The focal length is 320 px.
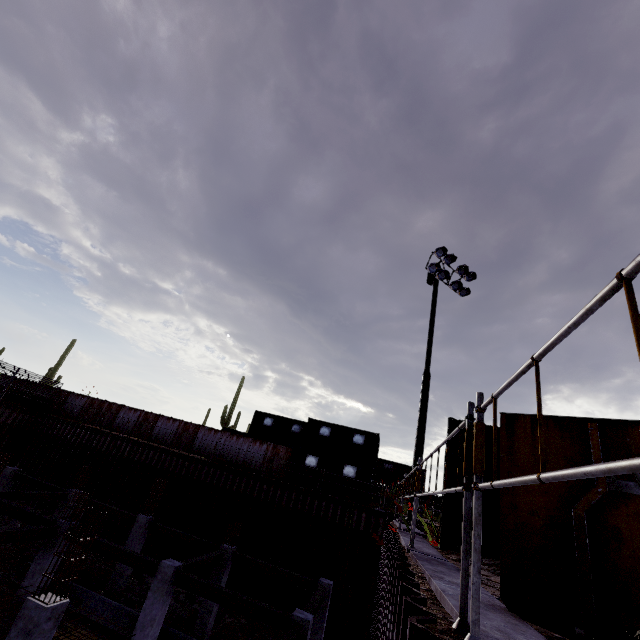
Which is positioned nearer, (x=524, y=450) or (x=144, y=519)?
(x=524, y=450)

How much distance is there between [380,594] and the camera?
6.56 m

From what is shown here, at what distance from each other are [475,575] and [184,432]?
28164 mm

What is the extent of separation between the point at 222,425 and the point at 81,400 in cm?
1402

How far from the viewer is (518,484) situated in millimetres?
1435

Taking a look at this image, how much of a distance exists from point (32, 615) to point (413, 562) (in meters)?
8.53

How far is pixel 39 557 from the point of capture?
12.1 metres

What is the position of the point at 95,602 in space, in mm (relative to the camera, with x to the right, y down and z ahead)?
(-9011, 11339, 12844)

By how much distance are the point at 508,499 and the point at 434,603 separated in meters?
1.13

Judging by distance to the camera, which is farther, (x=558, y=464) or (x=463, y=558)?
(x=558, y=464)

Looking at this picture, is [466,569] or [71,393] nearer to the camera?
[466,569]

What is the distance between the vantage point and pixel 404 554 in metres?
4.55

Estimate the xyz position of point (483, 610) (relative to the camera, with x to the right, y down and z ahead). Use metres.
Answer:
(1.26, 2.24, 2.47)

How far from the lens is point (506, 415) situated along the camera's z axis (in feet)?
11.1

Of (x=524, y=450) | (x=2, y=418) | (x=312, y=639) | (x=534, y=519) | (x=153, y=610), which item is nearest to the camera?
(x=534, y=519)

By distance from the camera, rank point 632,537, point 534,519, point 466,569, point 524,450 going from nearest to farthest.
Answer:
point 466,569 < point 632,537 < point 534,519 < point 524,450

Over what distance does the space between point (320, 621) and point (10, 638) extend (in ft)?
37.2

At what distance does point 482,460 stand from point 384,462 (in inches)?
1669

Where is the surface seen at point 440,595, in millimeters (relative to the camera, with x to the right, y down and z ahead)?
(1026, 2346, 2725)

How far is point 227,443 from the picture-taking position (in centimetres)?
2512

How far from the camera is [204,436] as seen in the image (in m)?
25.7

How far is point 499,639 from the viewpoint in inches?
74.7

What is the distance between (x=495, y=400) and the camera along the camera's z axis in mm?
1959
